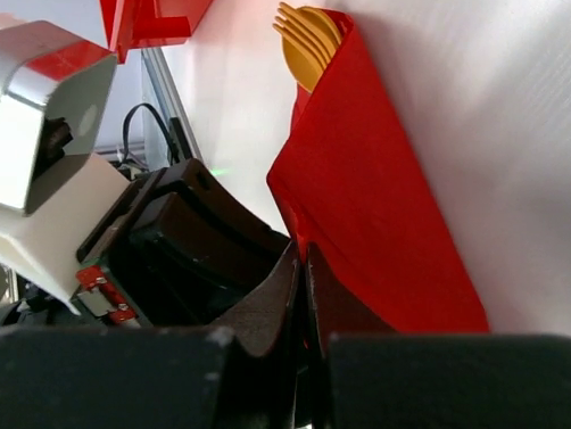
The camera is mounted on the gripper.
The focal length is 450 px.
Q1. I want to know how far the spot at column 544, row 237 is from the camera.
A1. 136 mm

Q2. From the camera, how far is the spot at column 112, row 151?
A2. 824 mm

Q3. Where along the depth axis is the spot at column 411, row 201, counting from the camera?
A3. 176 mm

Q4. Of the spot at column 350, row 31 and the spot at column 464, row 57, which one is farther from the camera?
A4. the spot at column 350, row 31

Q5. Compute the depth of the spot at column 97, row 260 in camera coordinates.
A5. 121 mm

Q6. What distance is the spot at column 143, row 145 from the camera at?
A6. 852 mm

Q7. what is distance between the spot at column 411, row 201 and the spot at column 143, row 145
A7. 757 mm

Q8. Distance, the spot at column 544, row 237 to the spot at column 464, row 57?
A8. 66 mm

